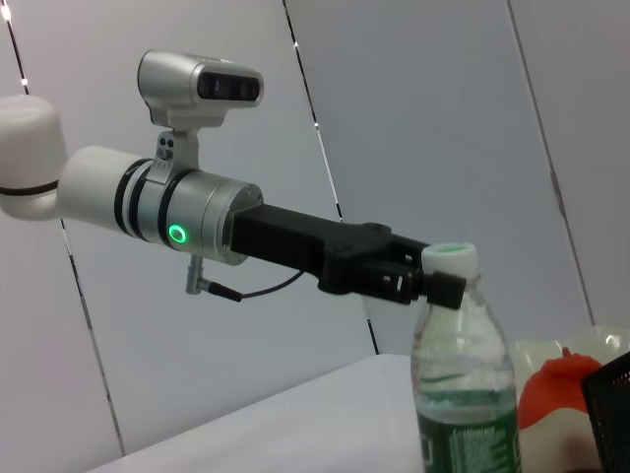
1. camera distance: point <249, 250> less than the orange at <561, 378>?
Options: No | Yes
Yes
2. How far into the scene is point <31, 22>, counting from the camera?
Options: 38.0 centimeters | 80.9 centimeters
80.9 centimeters
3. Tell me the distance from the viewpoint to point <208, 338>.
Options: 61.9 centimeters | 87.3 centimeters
87.3 centimeters
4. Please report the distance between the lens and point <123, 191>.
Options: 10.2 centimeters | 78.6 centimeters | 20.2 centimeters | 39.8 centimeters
39.8 centimeters
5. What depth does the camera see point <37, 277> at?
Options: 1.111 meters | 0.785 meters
0.785 meters
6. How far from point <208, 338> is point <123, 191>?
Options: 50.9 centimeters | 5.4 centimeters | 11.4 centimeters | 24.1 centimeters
50.9 centimeters
